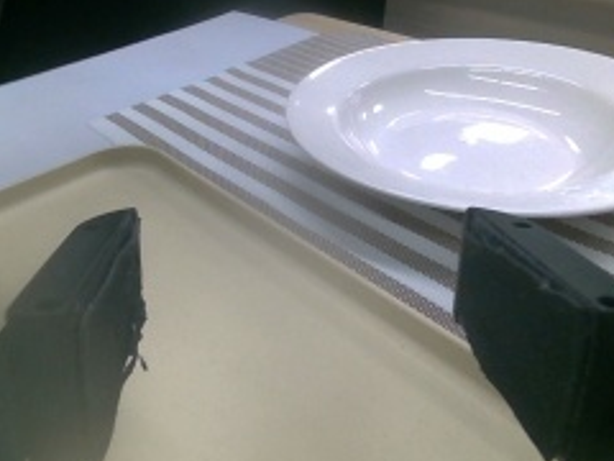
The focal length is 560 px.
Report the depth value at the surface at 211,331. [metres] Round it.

I'd estimate 0.22 metres.

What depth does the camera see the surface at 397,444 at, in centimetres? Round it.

19 centimetres.

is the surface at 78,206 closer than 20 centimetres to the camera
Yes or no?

no

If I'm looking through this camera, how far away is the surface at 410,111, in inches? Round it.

About 14 inches.

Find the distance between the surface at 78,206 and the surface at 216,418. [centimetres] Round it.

Looks like 16 centimetres.

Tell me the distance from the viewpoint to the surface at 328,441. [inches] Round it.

Maybe 7 inches.

